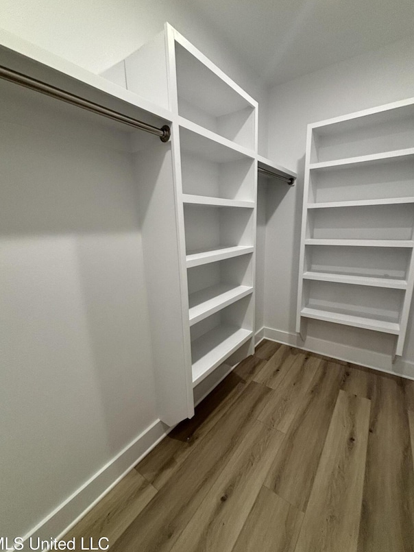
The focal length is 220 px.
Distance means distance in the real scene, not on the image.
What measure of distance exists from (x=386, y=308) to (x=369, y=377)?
2.08ft

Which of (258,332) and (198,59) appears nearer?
(198,59)

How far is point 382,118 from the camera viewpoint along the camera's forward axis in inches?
67.0

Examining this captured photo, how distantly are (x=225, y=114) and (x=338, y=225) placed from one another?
1374 mm

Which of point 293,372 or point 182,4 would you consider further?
point 293,372

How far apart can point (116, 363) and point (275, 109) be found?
2.67 metres

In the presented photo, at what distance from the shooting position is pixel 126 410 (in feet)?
4.13

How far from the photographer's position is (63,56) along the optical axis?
0.90 meters

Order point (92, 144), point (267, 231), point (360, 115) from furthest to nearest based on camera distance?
point (267, 231) → point (360, 115) → point (92, 144)

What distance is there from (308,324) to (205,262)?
1.73m

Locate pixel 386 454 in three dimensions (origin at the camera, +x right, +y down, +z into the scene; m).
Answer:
(1.07, 1.06, 1.31)

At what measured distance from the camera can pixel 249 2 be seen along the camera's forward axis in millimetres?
1365

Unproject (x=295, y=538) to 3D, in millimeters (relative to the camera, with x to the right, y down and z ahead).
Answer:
(392, 1157, 970)

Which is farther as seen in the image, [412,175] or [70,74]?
[412,175]

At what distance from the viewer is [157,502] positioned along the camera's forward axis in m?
1.13

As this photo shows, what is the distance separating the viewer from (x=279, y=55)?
1.82 metres

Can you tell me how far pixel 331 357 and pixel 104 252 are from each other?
7.69ft

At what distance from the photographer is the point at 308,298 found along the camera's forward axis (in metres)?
2.34

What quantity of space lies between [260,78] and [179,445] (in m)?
3.09

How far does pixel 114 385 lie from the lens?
119 centimetres

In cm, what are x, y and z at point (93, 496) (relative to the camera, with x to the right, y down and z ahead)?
(-58, 112, 113)

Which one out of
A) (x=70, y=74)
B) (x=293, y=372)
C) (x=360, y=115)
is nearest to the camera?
(x=70, y=74)

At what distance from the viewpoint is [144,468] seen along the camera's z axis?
1.30m
